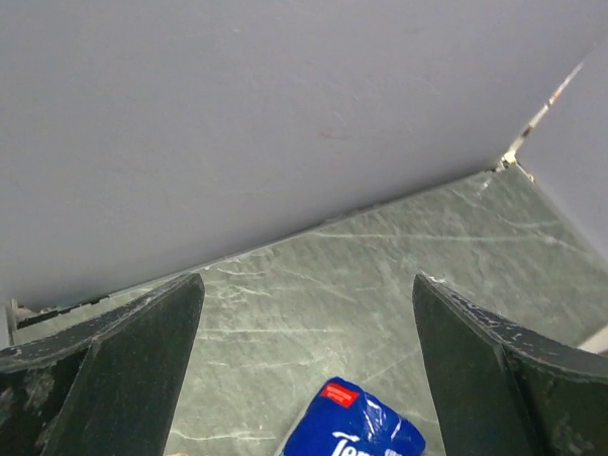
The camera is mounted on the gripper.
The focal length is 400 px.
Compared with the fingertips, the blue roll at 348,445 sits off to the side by 0.7 in to the right.
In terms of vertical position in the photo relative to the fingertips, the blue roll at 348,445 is further down.
